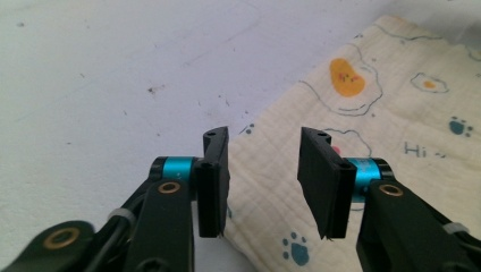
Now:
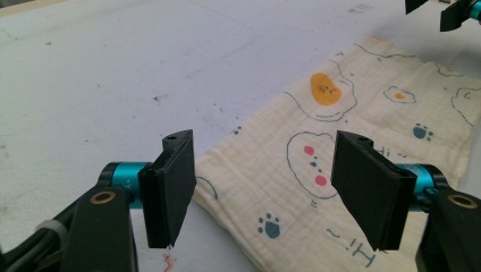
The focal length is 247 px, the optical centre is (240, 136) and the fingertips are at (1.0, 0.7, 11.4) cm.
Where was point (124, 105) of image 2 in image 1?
[113, 99]
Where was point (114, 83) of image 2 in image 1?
[100, 72]
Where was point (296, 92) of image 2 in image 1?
[314, 81]
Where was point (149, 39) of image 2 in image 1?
[139, 19]
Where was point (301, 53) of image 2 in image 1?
[314, 36]
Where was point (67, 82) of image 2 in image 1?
[44, 71]
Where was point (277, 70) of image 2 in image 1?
[289, 56]
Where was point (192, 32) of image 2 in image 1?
[189, 11]
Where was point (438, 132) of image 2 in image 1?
[478, 126]
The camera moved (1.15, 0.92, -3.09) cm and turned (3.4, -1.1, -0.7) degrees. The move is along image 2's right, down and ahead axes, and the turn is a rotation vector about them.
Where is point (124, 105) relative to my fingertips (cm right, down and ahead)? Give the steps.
Match in image 1: (113, 99)
Lens distortion: small
Without the rotation = (113, 99) rotated by (-3.4, 1.1, 0.7) degrees = (120, 113)
Shift in y = 113 - 105 = 8 px, too small to triangulate
Estimated depth ≈ 21.1 cm
Right of the camera = (x - centre x) × depth / focal length = (124 - 240) × 21.1 / 247 = -9.9 cm
Down from the camera = (y - centre y) × depth / focal length = (105 - 136) × 21.1 / 247 = -2.6 cm
From the fingertips = (right, down, depth) - fingertips = (-9.9, -2.6, 21.1) - (1.0, 0.7, 11.4) = (-10.9, -3.3, 9.7) cm
Is that point where the fingertips would close? no
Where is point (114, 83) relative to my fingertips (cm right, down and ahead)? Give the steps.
Match in image 1: (100, 72)
Lens distortion: small
Without the rotation = (100, 72) rotated by (-3.4, 1.1, 0.7) degrees = (109, 86)
Shift in x = 109 - 114 = -5 px, too small to triangulate
Estimated depth ≈ 22.9 cm
Right of the camera = (x - centre x) × depth / focal length = (114 - 240) × 22.9 / 247 = -11.7 cm
Down from the camera = (y - centre y) × depth / focal length = (83 - 136) × 22.9 / 247 = -4.9 cm
From the fingertips = (right, down, depth) - fingertips = (-11.7, -4.9, 22.9) - (1.0, 0.7, 11.4) = (-12.7, -5.6, 11.5) cm
Is that point where the fingertips would close? no
